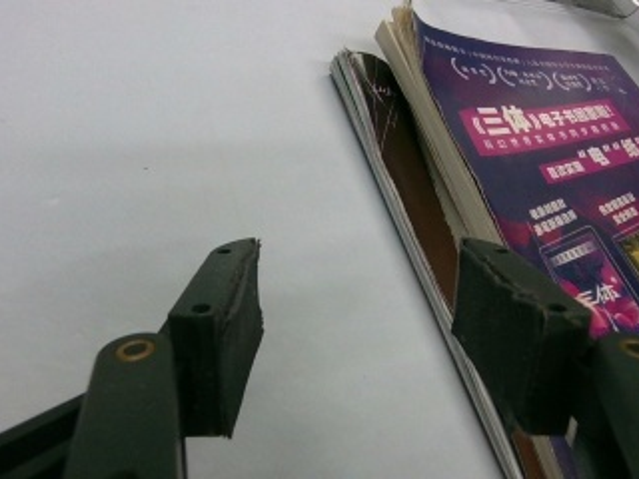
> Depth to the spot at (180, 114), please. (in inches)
6.8 in.
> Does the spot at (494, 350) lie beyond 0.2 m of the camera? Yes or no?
No.
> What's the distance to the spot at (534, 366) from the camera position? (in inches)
2.8 in.
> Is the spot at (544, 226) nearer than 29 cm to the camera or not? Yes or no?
Yes.
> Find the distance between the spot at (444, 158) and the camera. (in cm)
17.8 cm.
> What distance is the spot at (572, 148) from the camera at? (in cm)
21.1 cm.
